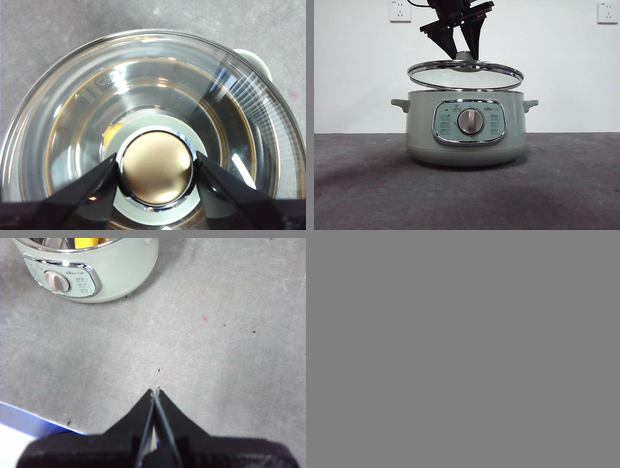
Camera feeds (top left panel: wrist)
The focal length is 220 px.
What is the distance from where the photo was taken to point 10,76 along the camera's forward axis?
0.350m

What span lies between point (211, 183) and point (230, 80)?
0.105 m

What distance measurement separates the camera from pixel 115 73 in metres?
0.179

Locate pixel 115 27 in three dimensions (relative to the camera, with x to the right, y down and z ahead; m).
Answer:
(-0.068, -0.147, 0.366)

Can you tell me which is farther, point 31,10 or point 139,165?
point 31,10

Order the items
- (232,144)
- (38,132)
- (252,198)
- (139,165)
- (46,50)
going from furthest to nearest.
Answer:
(46,50), (232,144), (38,132), (139,165), (252,198)

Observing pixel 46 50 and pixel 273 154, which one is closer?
pixel 273 154

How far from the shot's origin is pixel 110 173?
10.4cm

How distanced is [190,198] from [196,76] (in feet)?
0.330

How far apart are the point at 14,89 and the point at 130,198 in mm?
331

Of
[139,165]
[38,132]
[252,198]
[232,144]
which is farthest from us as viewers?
[232,144]

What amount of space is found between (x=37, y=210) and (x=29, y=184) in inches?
4.84

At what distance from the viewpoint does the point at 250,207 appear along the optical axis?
6.7 cm

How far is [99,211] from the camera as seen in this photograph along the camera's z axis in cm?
9.2

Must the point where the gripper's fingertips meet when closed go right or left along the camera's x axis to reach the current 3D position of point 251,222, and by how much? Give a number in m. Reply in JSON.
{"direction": "right", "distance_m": 0.028}

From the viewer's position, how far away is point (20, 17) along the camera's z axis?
1.194 ft

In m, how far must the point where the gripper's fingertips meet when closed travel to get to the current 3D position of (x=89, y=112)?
0.083

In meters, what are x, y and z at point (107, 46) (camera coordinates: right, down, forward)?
(-0.038, -0.053, 0.169)

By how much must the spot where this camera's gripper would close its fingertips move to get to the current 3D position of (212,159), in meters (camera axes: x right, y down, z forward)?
(0.050, 0.012, 0.061)

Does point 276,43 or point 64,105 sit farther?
point 276,43

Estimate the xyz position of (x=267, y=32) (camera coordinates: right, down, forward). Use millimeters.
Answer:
(192, -143, 377)

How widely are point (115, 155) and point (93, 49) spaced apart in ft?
0.295

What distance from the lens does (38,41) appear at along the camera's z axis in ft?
1.180

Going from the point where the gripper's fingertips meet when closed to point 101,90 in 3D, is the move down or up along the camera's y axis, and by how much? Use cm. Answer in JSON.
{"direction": "up", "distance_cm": 4.7}

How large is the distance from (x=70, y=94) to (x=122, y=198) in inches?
3.64

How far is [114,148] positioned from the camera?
12.6 centimetres

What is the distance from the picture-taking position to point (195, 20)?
1.231 feet
